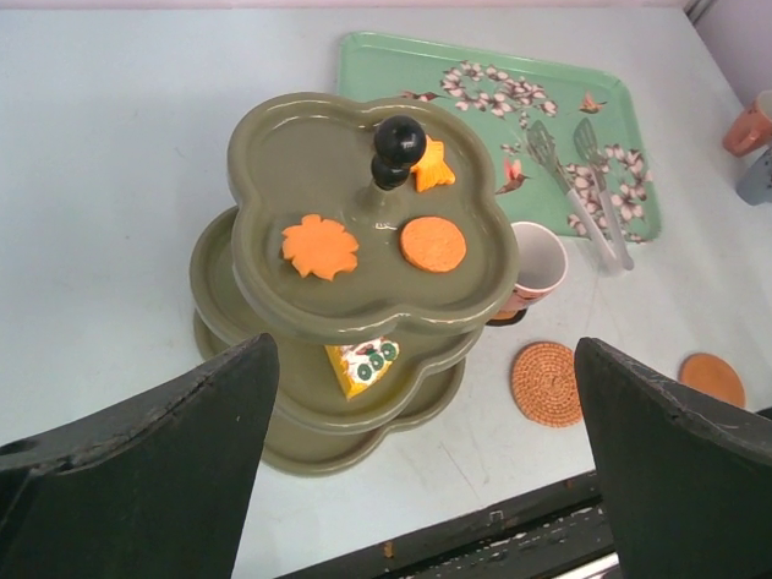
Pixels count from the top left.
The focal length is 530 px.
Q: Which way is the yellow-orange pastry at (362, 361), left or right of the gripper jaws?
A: left
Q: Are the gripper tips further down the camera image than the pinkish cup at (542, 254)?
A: yes
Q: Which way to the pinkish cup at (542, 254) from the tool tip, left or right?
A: right
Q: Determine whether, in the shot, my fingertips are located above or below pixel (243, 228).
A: below
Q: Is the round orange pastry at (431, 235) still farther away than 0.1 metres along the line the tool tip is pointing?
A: yes
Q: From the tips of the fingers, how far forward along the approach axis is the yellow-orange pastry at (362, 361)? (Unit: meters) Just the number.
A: 0.120
